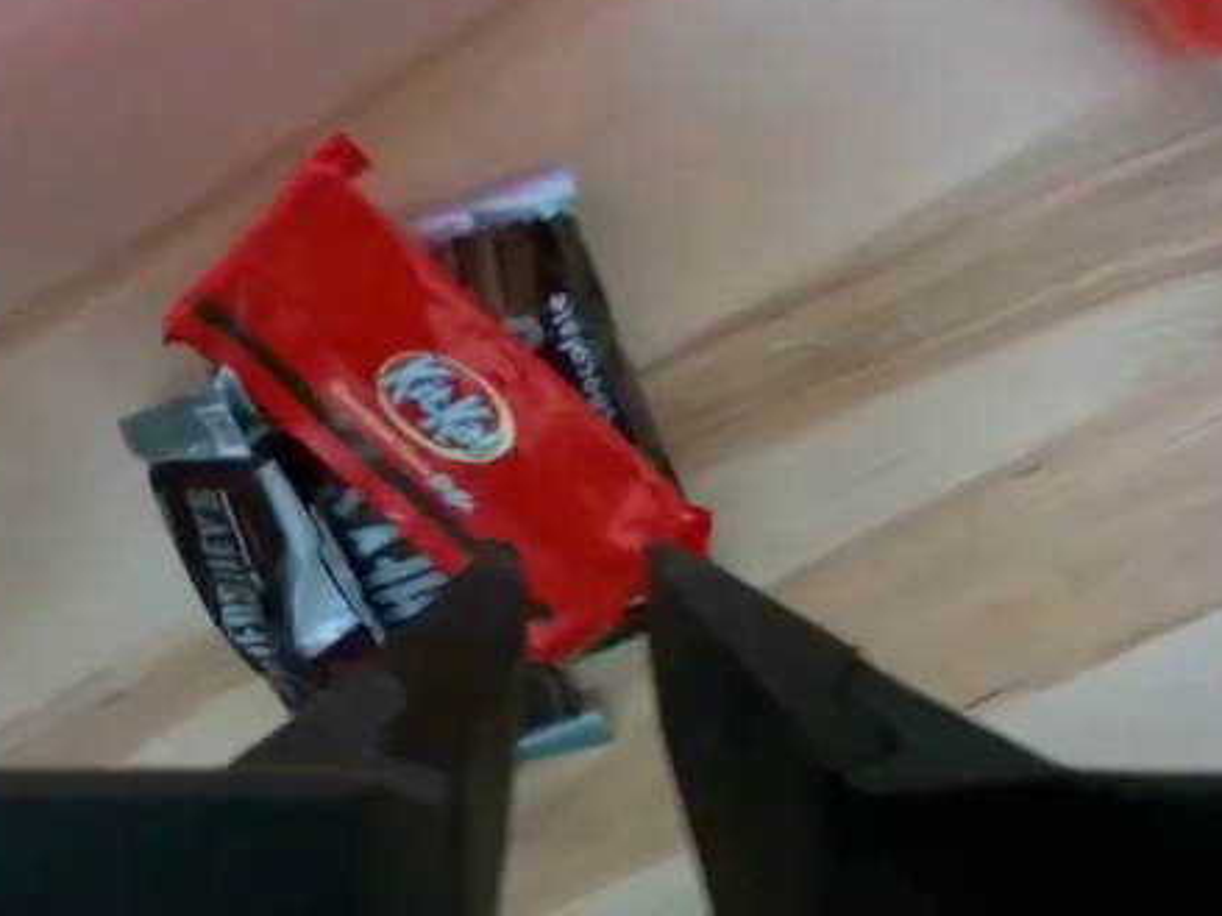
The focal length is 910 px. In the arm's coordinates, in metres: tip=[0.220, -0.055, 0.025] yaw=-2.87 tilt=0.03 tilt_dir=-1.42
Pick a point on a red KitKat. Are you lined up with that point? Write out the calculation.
Red KitKat: pixel (435, 413)
Spot straight below the gripper: (576, 525)
Gap right in the image: about -0.018 m
Gap up in the image: about 0.016 m
Image right, in the arm's axes = (cos(yaw), sin(yaw)) = (cos(-2.87), sin(-2.87)) = (-0.963, -0.268)
Image up, in the arm's axes = (-sin(yaw), cos(yaw)) = (0.268, -0.963)
Move = gap right * image right + gap up * image up = -0.018 * (-0.963, -0.268) + 0.016 * (0.268, -0.963) = (0.022, -0.011) m
New position = tip + move = (0.220, -0.055) + (0.022, -0.011) = (0.242, -0.066) m
Length of the move = sqrt(0.022^2 + (-0.011)^2) = 0.025 m
Lined up (within 0.02 m)? 0.025 >= 0.02, so no
